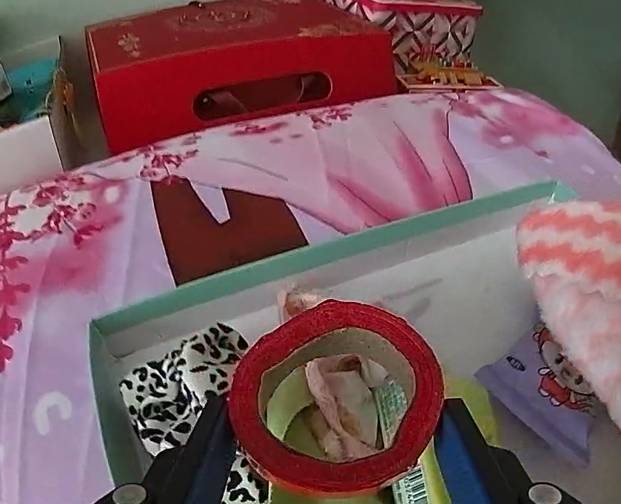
<question>Report the depth value at the spot at <575, 289>. (Unit: centimetres)</question>
<answer>15.5 centimeters.</answer>
<question>Which is the more distant of the spot at <276, 68> and the spot at <209, 246>?</question>
<answer>The spot at <276, 68>.</answer>
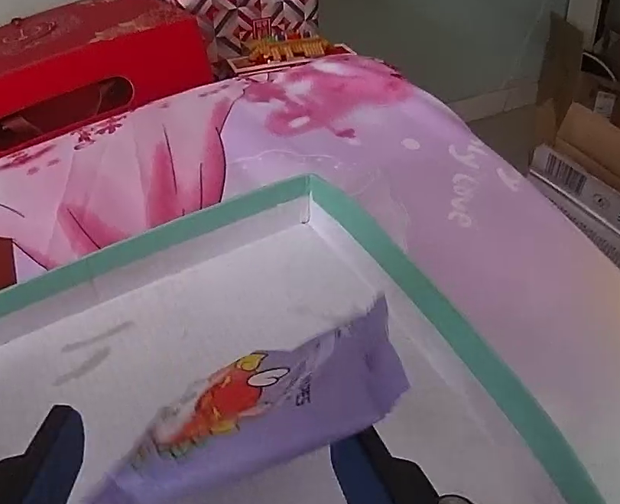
<question>Report the depth value at the spot at <167, 86>. (Unit: centimetres)</question>
<answer>44.6 centimeters.</answer>
<question>Which is the more distant of the spot at <522, 463> and the spot at <219, 165>?</question>
<answer>The spot at <219, 165>.</answer>
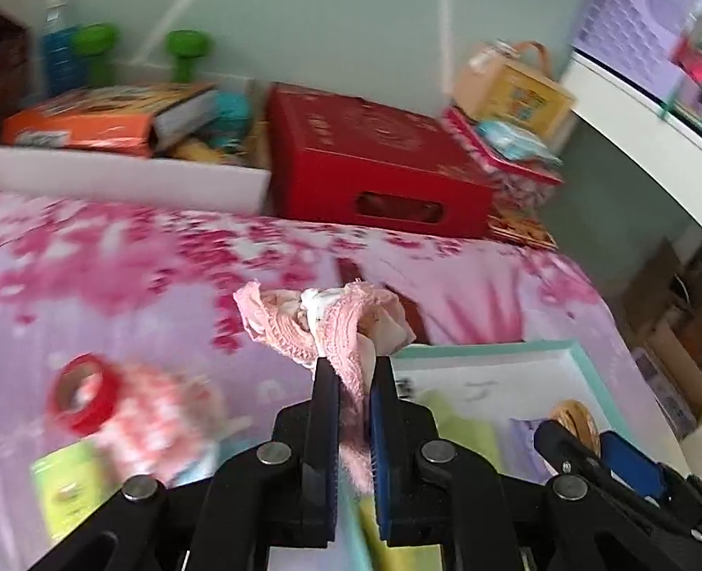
<question>Report the depth value at the spot at <303, 59>. (Unit: centimetres)</question>
<answer>65.0 centimeters.</answer>
<question>Which is the more distant of the spot at <79, 136> and the spot at <297, 125>?</question>
<answer>The spot at <297, 125>.</answer>
